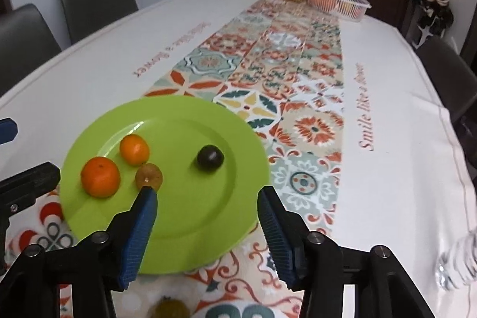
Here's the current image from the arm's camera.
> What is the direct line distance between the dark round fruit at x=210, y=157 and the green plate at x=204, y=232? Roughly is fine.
Estimated: 74 mm.
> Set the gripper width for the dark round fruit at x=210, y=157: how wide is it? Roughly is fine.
About 28 mm.
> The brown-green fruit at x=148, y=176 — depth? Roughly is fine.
Around 212 mm.
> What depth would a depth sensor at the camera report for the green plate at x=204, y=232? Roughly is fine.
The camera is 189 mm from the green plate at x=204, y=232.
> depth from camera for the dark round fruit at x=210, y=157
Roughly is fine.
234 mm from the camera.
